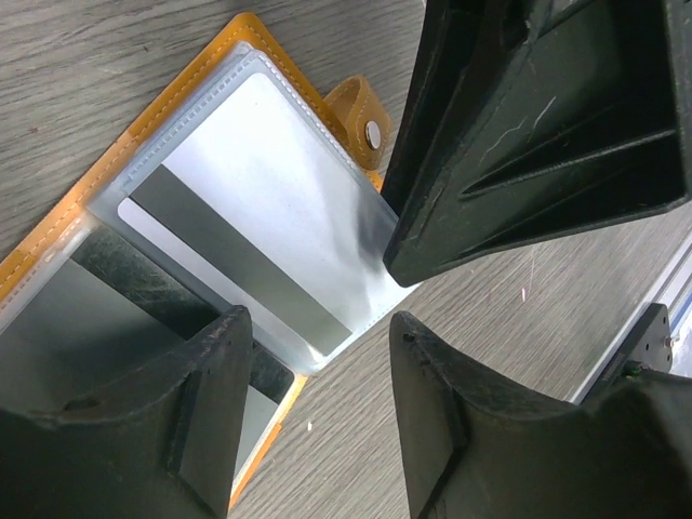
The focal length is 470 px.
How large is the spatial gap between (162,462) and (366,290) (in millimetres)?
98

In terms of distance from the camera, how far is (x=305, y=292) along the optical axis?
0.151 m

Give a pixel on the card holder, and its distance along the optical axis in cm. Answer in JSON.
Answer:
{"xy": [42, 261], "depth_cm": 11.8}

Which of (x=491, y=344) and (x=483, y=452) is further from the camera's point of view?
(x=491, y=344)

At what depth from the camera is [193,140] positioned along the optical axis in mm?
123

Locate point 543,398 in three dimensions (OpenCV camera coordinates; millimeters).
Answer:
(32, 23, 77)

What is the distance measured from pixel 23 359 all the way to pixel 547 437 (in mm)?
125

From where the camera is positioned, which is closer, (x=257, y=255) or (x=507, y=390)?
(x=507, y=390)

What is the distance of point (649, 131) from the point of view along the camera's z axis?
0.349ft

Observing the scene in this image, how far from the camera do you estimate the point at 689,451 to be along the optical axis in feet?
0.106

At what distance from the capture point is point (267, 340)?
155 millimetres

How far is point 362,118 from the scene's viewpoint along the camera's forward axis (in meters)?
0.163

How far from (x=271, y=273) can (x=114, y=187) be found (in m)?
0.051

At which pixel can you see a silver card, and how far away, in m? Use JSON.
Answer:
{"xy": [269, 216], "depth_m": 0.137}

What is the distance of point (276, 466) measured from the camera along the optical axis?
0.574ft

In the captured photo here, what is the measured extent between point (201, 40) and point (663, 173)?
13.6 centimetres

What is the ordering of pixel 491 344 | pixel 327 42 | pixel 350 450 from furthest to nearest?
pixel 491 344 > pixel 350 450 > pixel 327 42

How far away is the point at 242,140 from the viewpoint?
12.7 centimetres

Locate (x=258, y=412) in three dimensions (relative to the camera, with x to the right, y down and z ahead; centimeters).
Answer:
(-3.0, 5.3, 15.9)
